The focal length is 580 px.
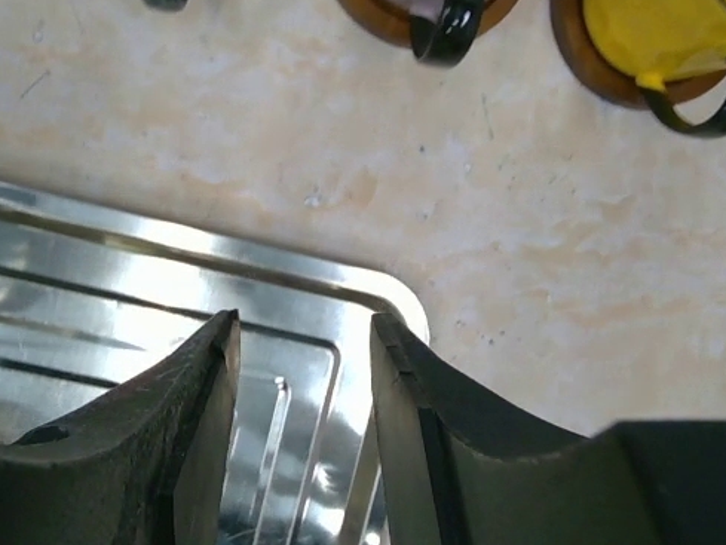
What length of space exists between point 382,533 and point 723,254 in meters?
0.24

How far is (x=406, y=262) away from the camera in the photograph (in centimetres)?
30.4

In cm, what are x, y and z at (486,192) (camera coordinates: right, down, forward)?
(6.4, -4.2, 30.9)

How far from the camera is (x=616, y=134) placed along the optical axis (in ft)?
1.05

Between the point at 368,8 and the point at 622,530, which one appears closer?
the point at 622,530

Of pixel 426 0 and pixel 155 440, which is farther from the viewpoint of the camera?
pixel 426 0

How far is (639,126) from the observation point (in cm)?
32.2

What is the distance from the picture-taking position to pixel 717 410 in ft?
1.13

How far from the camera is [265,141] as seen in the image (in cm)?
28.5

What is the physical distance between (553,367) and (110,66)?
0.28 m

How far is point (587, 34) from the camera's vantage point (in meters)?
0.30

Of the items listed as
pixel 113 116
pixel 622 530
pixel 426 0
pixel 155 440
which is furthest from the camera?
pixel 113 116

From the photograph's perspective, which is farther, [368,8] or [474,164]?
[474,164]

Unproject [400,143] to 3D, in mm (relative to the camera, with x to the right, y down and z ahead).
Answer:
(19, -66, 298)

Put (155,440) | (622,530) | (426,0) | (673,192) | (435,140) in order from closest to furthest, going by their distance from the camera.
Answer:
(622,530) → (155,440) → (426,0) → (435,140) → (673,192)

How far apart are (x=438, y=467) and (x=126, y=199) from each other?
245 millimetres

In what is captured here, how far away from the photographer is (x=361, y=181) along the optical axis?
0.30 meters

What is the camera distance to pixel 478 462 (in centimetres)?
5.9

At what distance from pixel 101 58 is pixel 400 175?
0.16 m

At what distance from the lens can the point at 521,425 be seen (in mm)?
82

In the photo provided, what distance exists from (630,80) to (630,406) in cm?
17.6

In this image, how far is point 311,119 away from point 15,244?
0.16m

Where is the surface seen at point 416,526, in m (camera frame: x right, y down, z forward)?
(0.008, 0.037, 0.088)
